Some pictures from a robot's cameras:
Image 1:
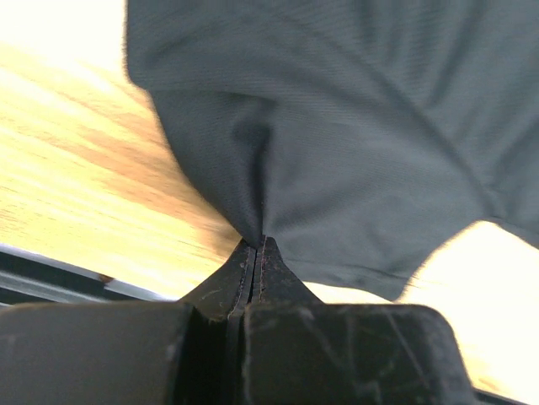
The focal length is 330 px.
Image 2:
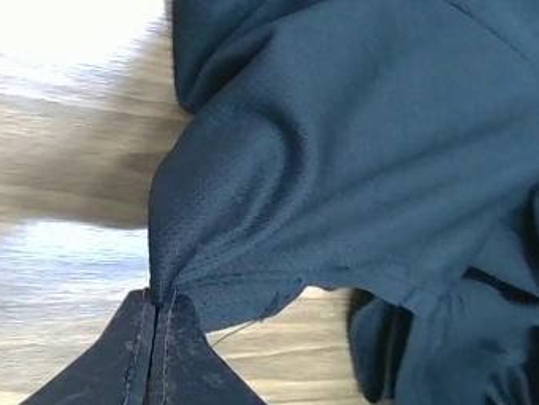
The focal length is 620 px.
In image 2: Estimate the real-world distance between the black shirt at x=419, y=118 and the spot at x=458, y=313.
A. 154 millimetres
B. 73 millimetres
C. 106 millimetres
C
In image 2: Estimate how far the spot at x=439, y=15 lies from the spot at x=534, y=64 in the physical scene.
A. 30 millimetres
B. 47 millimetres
B
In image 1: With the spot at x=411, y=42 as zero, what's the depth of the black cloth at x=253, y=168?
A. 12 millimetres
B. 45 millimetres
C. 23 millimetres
C
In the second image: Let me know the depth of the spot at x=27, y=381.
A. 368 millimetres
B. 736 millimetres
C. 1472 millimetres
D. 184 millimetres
D
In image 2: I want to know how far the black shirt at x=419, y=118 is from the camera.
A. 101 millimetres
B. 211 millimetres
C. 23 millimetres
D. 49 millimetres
B
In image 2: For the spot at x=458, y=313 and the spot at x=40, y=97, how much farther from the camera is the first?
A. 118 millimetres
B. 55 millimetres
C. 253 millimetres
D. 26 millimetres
A
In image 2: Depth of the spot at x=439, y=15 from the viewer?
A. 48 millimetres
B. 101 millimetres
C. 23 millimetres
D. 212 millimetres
D
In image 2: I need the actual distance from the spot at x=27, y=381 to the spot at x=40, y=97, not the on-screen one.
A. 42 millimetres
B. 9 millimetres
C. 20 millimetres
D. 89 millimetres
D
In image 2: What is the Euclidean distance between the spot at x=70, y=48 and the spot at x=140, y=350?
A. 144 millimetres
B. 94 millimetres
B
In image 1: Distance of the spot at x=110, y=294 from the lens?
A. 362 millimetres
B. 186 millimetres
B
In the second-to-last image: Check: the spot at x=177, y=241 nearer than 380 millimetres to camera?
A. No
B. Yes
B
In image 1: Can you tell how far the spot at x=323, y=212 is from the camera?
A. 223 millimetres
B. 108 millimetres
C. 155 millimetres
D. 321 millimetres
C
